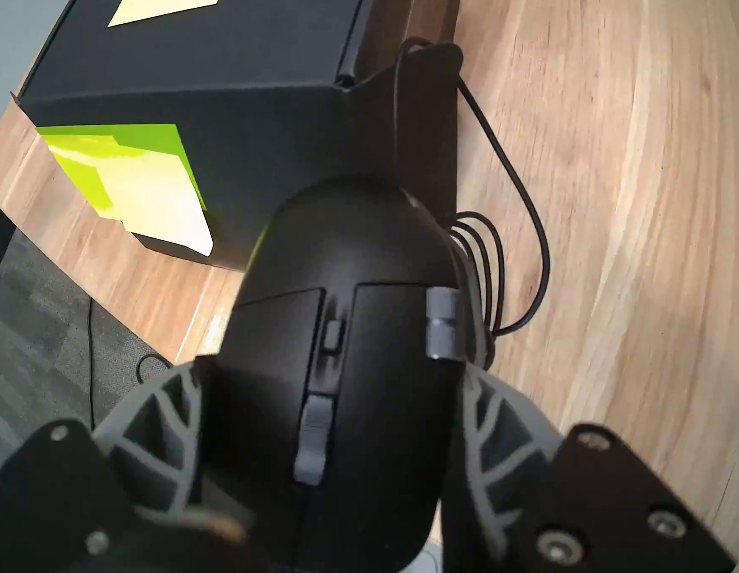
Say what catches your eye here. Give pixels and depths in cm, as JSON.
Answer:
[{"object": "mouse", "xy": [347, 354], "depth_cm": 9.1}]

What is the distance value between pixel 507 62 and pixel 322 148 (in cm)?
20.6

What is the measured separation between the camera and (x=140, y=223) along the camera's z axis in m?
0.261

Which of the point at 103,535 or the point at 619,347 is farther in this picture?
the point at 619,347

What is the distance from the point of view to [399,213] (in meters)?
0.106

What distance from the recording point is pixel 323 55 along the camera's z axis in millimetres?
138

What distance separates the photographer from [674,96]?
25.1cm

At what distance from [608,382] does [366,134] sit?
0.633 feet

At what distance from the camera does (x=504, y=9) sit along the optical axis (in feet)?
0.974

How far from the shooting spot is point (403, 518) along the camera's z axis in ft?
0.324

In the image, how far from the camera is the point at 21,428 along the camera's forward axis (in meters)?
1.304

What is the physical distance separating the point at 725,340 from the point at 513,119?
0.628 ft

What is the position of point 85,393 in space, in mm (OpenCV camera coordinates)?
(-953, 378, 1252)

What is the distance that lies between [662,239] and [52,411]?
5.680 feet

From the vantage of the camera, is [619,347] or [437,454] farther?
[619,347]

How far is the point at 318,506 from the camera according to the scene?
0.311 ft

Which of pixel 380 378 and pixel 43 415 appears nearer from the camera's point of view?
pixel 380 378

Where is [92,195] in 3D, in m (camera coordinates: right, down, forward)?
(-0.192, -0.061, 0.253)
